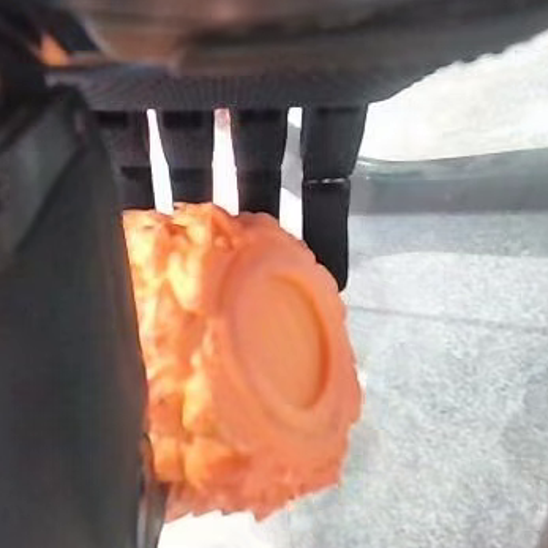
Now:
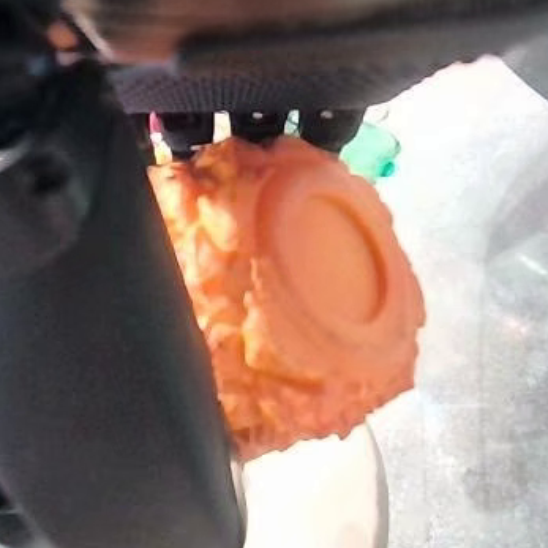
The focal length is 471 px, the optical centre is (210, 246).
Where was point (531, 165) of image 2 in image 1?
hidden
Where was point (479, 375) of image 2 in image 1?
hidden
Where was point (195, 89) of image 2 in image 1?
on the gripper
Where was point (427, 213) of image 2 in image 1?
hidden
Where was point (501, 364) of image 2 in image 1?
hidden
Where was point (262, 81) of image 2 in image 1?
on the gripper
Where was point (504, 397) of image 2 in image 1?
hidden
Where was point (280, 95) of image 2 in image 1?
on the gripper
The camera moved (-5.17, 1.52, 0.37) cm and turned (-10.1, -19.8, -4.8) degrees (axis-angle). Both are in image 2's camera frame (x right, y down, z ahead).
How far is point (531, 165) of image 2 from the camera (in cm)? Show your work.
Match in image 1: hidden, so can't triangulate
Depth by eye ≈ 64.8 cm
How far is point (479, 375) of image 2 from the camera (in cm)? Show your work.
Match in image 1: hidden, so can't triangulate
Depth by eye ≈ 59.4 cm
